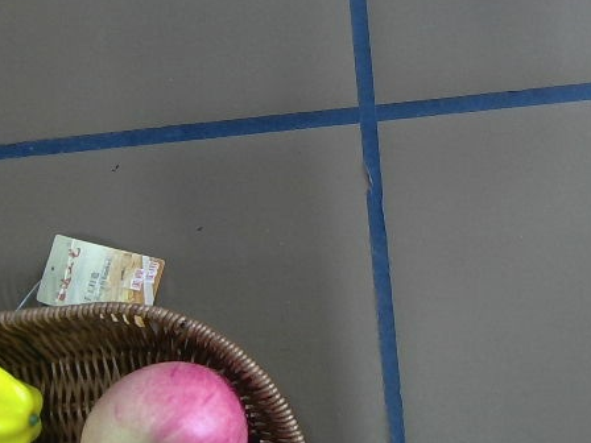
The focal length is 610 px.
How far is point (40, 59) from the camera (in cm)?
38.2
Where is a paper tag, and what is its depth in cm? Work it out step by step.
Location: (100, 272)
Opposite edges: (45, 268), (156, 294)
Size in the image = sqrt((156 - 45)**2 + (294 - 268)**2) = 114 px
Real size ~ 7.2 cm
Depth = focal length * real size / size in the image = 610 * 7.2 / 114 = 38.5 cm
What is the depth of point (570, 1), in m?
0.361
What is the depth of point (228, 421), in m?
0.311
